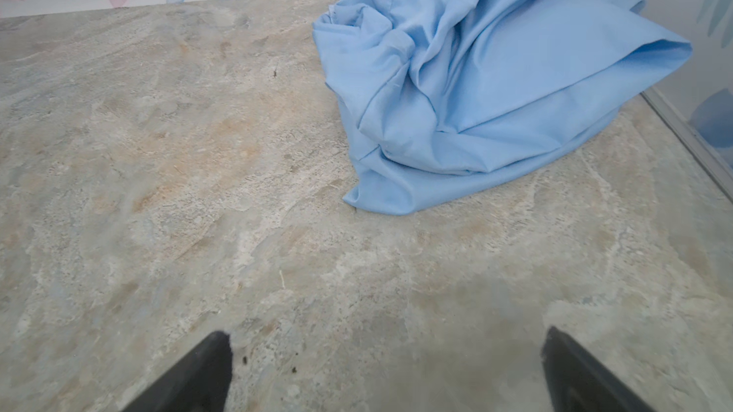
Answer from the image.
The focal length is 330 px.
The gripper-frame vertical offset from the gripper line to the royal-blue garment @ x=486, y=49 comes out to 0.048 m up.
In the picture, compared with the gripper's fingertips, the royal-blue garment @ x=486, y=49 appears higher.
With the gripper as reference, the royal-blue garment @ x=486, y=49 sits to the right.
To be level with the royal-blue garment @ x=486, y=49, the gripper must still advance 0.175 m.
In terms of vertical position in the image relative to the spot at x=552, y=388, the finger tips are further up.
